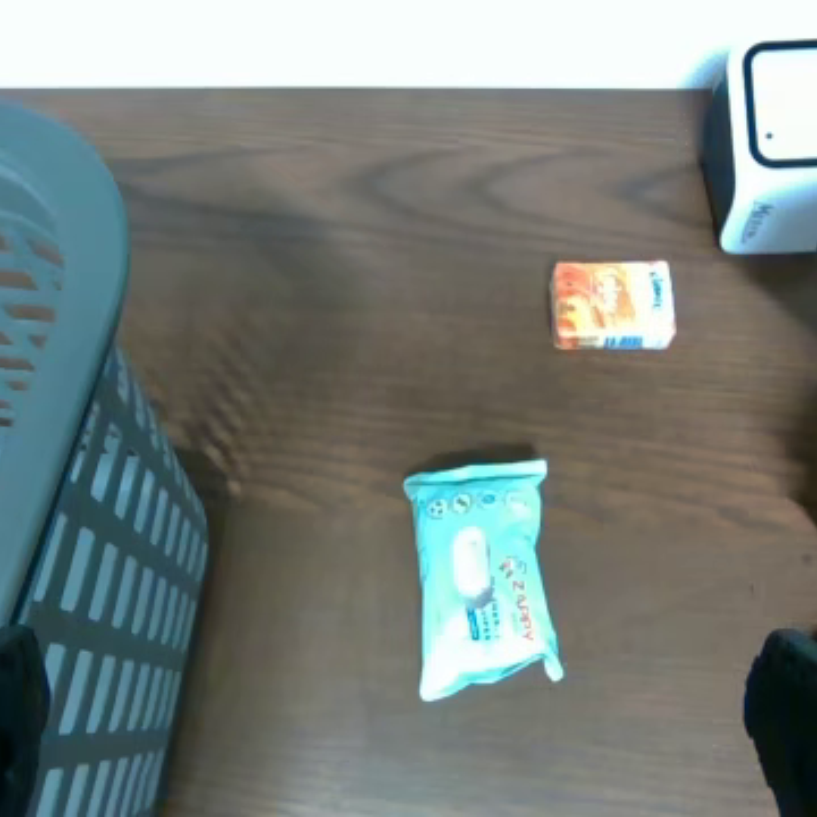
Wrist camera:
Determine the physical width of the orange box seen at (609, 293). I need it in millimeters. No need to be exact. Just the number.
76
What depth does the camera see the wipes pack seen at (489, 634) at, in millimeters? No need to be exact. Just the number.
392
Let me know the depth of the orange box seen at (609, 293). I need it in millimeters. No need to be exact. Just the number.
477
